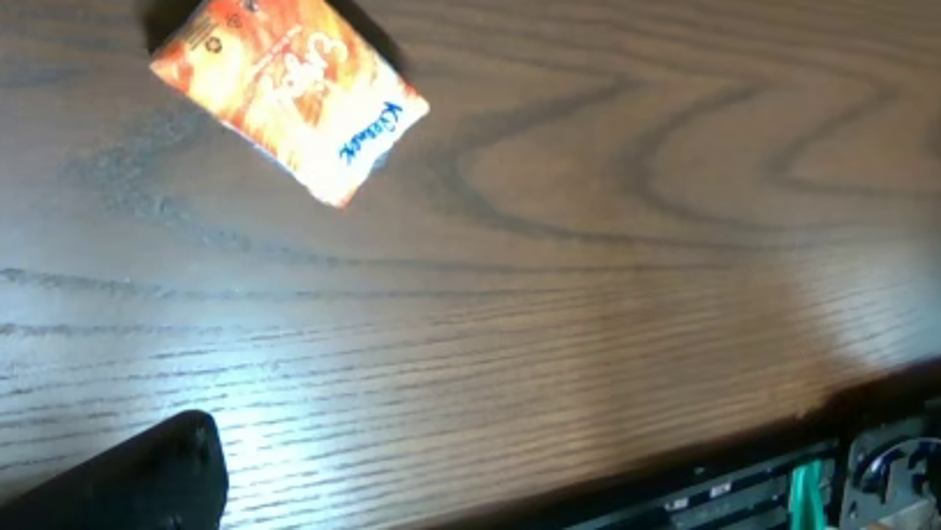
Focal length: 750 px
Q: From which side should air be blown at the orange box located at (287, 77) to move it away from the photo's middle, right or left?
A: right
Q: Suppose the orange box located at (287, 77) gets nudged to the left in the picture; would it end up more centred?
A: no
